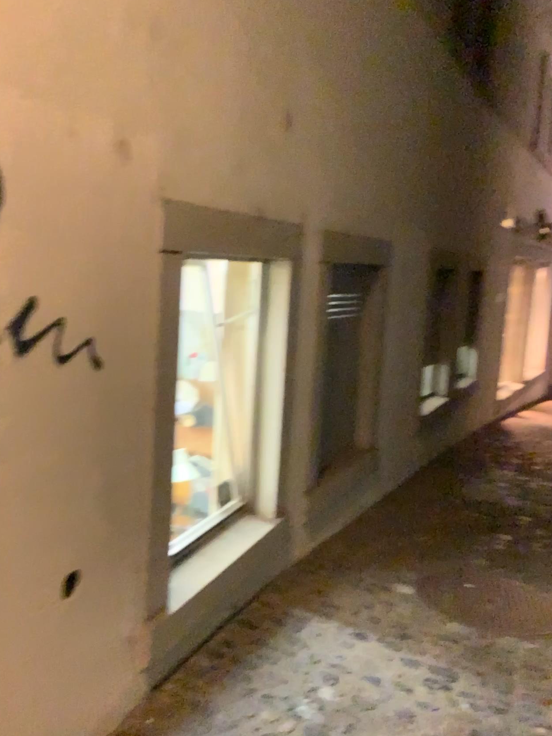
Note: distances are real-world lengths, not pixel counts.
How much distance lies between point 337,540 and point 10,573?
2482 mm

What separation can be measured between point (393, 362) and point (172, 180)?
107 inches

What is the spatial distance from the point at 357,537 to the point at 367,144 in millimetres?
2086

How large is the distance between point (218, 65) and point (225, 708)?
199cm

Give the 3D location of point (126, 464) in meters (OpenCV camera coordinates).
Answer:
(-0.41, 0.27, 1.95)

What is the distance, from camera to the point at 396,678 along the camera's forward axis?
2.52 m

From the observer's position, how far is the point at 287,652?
260cm

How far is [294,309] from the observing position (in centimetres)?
305

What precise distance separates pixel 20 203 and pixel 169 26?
76cm

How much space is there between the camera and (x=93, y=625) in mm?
1893

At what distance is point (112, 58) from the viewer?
1664 mm

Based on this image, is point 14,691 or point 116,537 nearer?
point 14,691

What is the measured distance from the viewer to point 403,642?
278 cm

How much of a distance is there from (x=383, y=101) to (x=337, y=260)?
37.9 inches

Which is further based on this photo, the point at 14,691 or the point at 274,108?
the point at 274,108

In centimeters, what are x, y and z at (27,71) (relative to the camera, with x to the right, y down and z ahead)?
(-51, -60, 141)

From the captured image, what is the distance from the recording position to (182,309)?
213cm

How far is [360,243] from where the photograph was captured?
11.9 feet

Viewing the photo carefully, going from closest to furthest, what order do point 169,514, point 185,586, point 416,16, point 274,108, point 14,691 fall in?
point 14,691
point 169,514
point 185,586
point 274,108
point 416,16

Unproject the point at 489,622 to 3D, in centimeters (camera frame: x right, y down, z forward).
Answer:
(91, 108, 307)

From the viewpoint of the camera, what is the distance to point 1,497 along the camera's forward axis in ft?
4.91

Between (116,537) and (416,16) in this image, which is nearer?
(116,537)

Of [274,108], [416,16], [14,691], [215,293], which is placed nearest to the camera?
[14,691]
